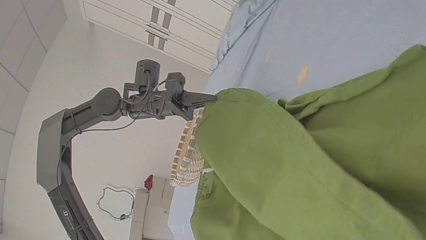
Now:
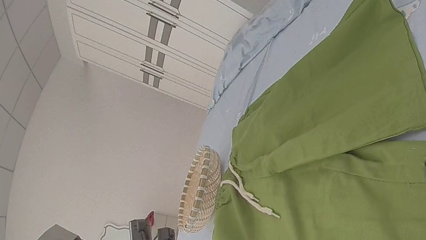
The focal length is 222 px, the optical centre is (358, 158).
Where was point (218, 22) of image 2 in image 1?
out of view
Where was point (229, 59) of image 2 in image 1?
[235, 18]
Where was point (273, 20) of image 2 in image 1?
out of view
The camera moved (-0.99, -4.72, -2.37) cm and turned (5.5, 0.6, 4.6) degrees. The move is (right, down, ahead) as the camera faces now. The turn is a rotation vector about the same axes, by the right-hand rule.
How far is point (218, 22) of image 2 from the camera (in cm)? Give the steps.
In image 1: out of view, so can't triangulate
Estimated depth ≈ 117.8 cm
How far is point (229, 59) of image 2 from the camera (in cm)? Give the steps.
In image 1: (235, 18)
Lens distortion: too large to triangulate
Estimated depth ≈ 91.2 cm
